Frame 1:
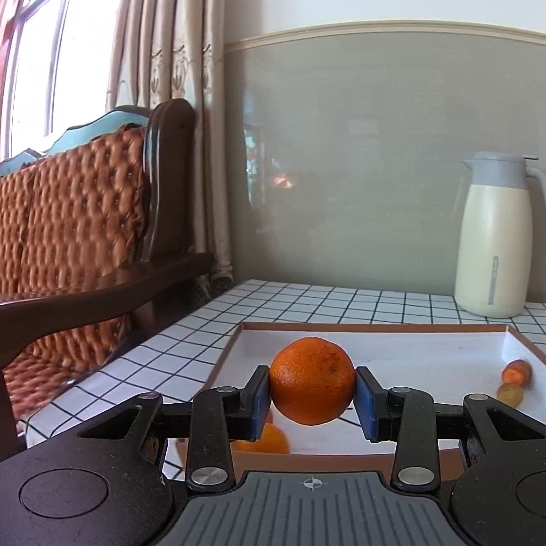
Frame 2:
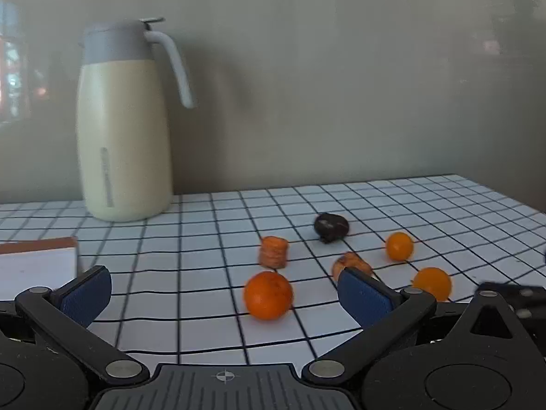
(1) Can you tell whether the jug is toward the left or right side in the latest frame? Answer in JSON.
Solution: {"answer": "left"}
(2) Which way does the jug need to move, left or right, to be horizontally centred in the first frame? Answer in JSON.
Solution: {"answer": "left"}
